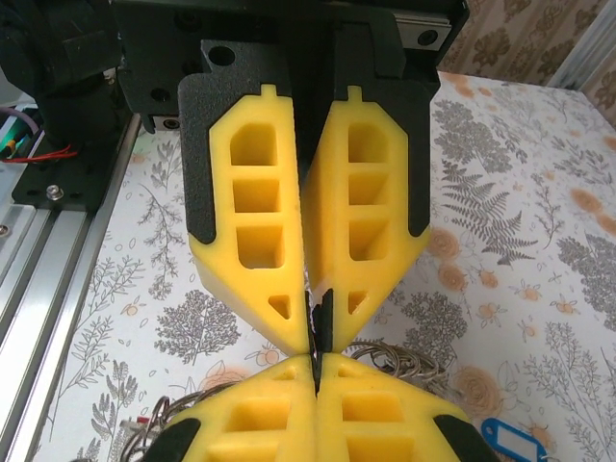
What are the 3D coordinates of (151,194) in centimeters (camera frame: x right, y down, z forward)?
(-15.4, -3.5, 36.2)

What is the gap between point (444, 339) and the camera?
0.321 meters

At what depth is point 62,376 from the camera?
254mm

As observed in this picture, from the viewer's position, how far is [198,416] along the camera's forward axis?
65 millimetres

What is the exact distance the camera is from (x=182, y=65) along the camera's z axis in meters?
0.104

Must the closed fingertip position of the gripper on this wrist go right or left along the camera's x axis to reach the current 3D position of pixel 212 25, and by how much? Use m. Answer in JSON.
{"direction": "left", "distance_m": 0.026}

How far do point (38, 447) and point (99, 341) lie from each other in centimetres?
6.9

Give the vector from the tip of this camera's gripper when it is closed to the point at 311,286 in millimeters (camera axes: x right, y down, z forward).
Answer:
(-1, -20, 10)

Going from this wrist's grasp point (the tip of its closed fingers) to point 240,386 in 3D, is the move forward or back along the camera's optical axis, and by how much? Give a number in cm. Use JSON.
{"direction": "back", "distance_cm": 1.9}

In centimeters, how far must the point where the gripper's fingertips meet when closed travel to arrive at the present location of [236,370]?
20.3

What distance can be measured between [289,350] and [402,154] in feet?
0.184

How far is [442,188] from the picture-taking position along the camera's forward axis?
0.440 metres

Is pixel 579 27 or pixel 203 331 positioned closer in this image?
pixel 203 331

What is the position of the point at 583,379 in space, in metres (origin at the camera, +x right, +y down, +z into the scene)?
(0.236, 0.129, 0.321)

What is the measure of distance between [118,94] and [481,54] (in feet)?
2.036

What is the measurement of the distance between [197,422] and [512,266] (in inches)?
15.54

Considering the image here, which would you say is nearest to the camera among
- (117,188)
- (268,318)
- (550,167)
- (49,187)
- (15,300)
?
(268,318)

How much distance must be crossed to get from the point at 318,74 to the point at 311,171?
0.088 ft

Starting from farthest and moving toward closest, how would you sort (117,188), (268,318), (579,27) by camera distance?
(579,27)
(117,188)
(268,318)

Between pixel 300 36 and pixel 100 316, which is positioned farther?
pixel 100 316

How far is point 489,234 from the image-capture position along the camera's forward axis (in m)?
0.408

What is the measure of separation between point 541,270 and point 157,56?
0.413 metres

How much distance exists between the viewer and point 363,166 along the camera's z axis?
0.297 feet

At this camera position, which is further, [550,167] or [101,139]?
[550,167]

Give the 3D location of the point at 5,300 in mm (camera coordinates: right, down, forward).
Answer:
(-229, 52, 278)

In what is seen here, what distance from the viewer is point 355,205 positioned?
0.090 meters

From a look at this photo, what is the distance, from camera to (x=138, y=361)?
0.268 m
